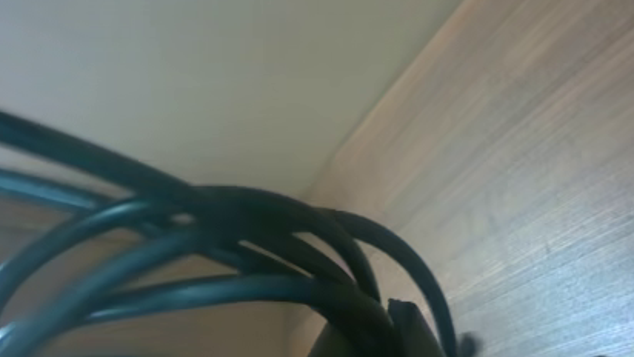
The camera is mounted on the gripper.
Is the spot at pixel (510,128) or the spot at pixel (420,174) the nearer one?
spot at pixel (510,128)

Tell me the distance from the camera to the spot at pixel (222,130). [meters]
0.933

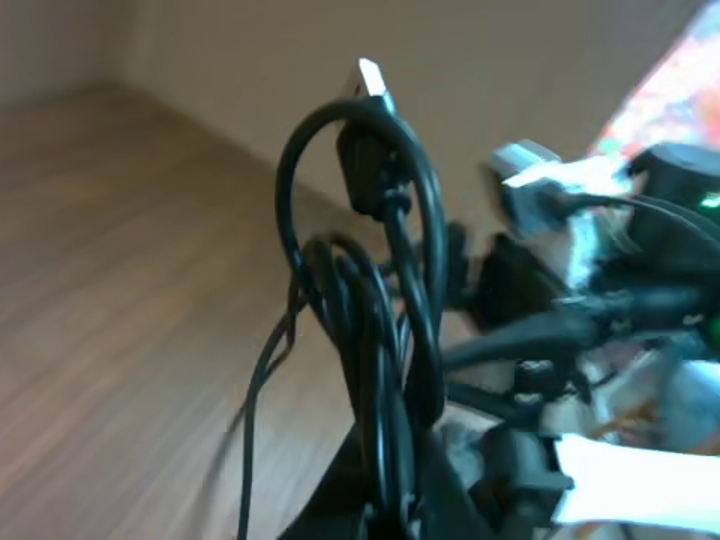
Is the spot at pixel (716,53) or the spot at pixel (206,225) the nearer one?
spot at pixel (206,225)

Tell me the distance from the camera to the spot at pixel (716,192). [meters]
0.247

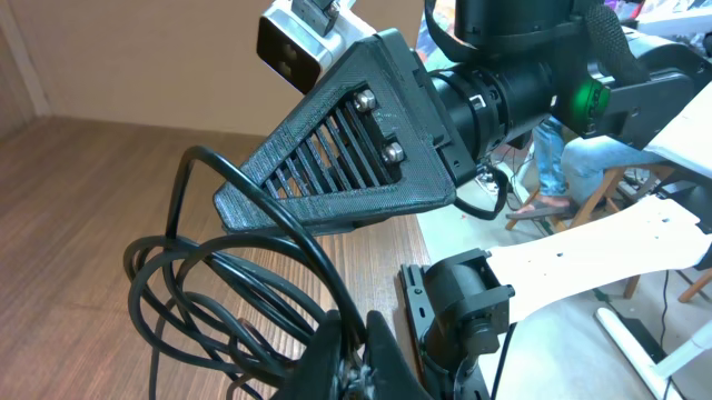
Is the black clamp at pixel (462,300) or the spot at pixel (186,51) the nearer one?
black clamp at pixel (462,300)

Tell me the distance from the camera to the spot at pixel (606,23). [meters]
0.188

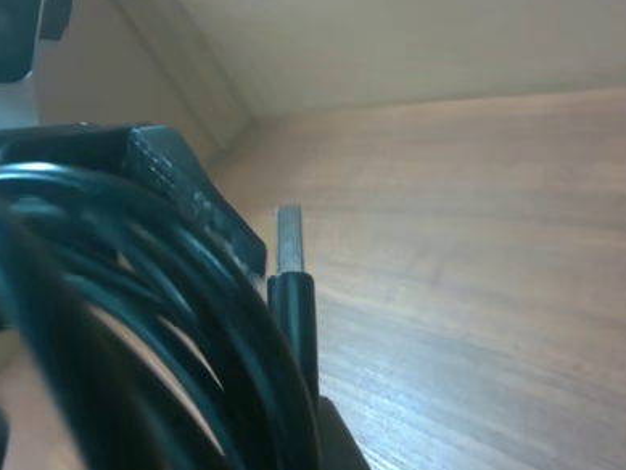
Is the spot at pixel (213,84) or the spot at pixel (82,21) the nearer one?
spot at pixel (82,21)

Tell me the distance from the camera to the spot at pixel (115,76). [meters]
0.964

